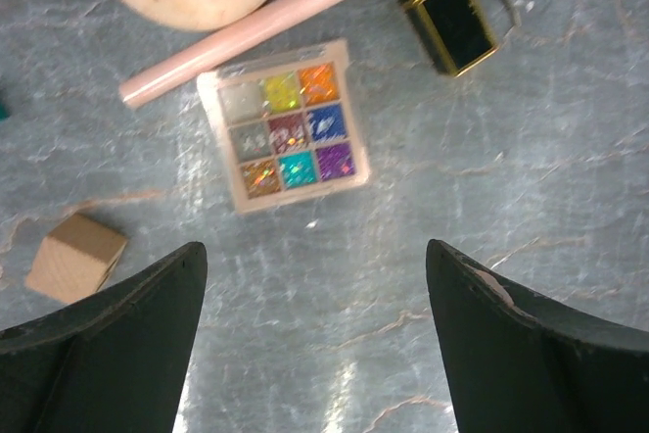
gripper opening for the blush palette: 6.7 cm
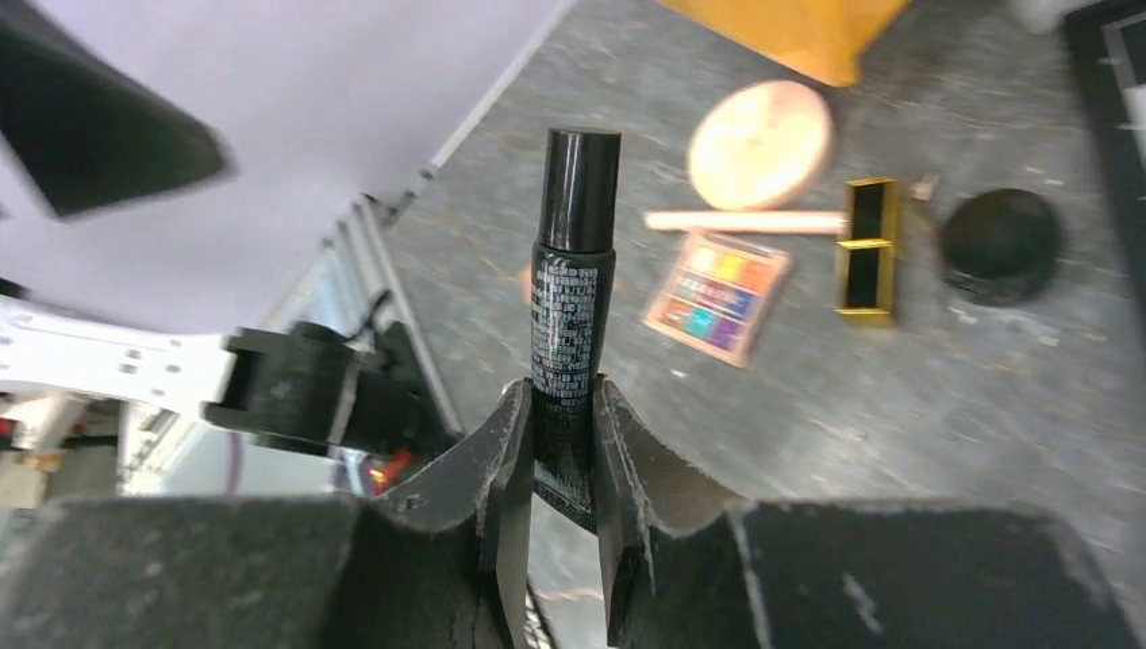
gripper opening for the black tube at 575,256: 1.6 cm
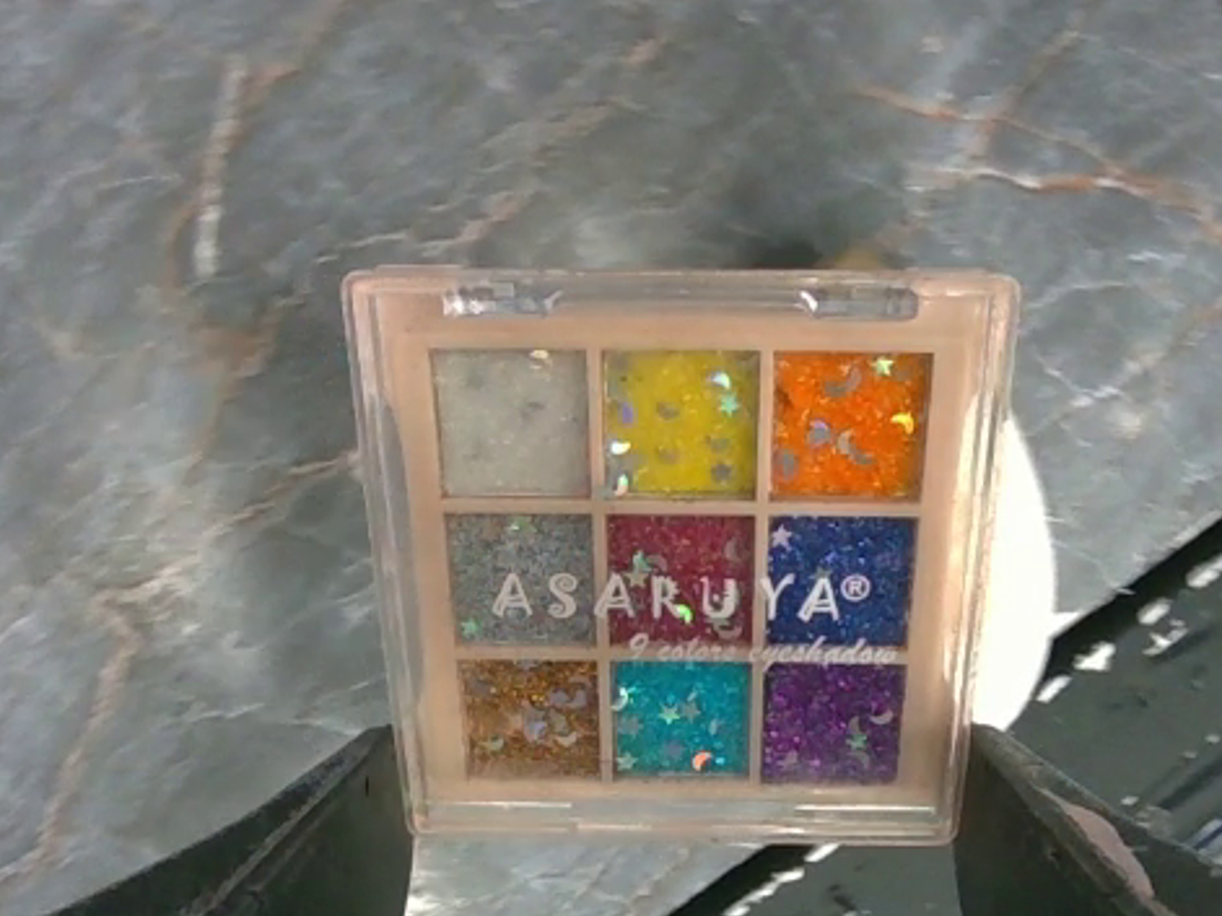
gripper opening for the multicolour eyeshadow palette: 7.1 cm
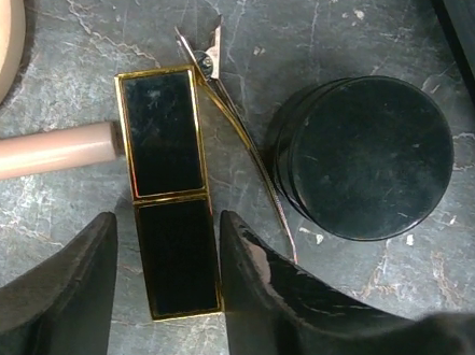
gripper opening for the black disc at 368,169: 4.5 cm
